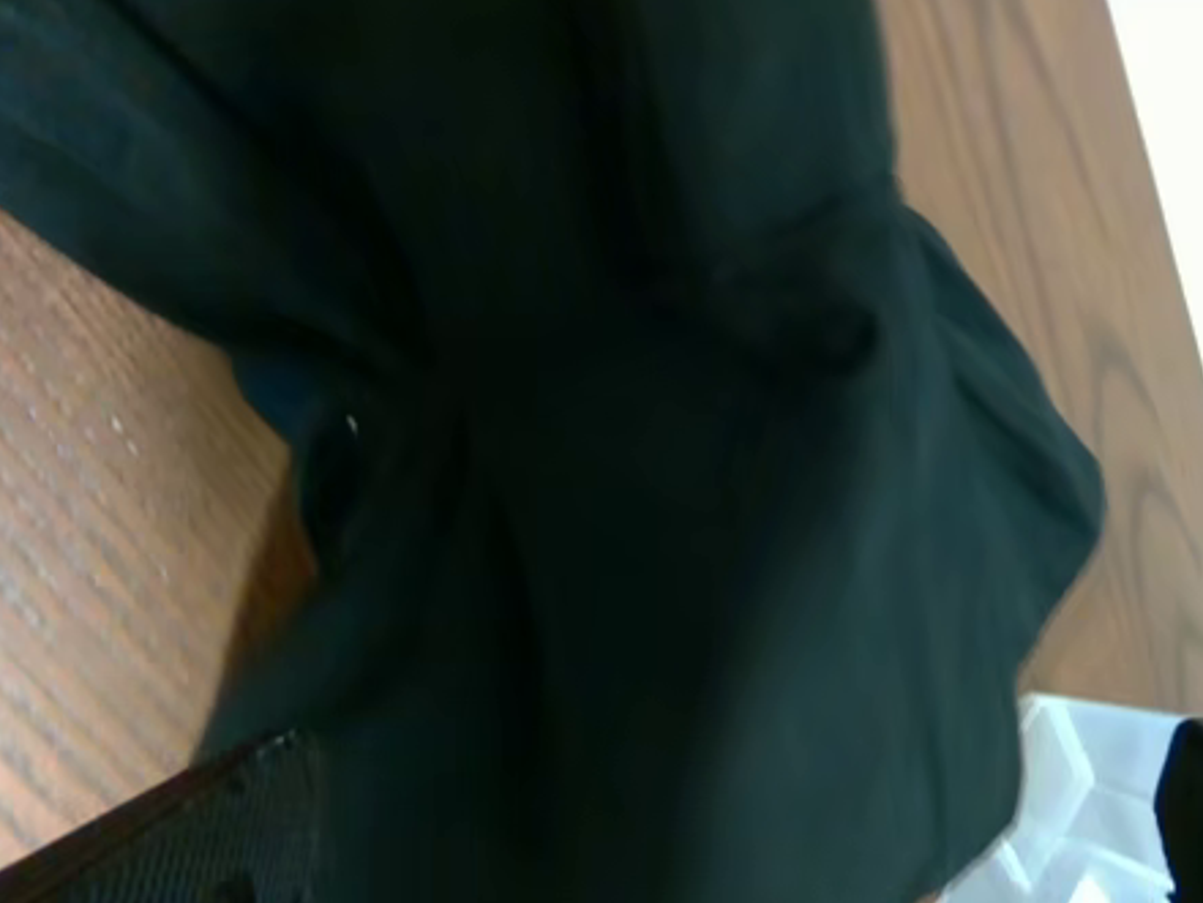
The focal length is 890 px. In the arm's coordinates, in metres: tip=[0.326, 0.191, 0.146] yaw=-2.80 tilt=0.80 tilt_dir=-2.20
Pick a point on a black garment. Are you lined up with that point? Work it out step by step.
Black garment: pixel (702, 486)
Going straight down, the gripper lands at: (425, 634)
Error right in the image ≈ 0.049 m
Error up in the image ≈ 0.025 m
Image right, in the arm's axes = (cos(yaw), sin(yaw)) = (cos(-2.80), sin(-2.80)) = (-0.942, -0.335)
Image up, in the arm's axes = (-sin(yaw), cos(yaw)) = (0.335, -0.942)
Move = error right * image right + error up * image up = 0.049 * (-0.942, -0.335) + 0.025 * (0.335, -0.942) = (-0.038, -0.040) m
Goal = tip + move = (0.326, 0.191) + (-0.038, -0.040) = (0.288, 0.151) m
Length of the move = sqrt((-0.038)^2 + (-0.040)^2) = 0.055 m
Lined up (within 0.02 m)? 0.055 >= 0.02, so no
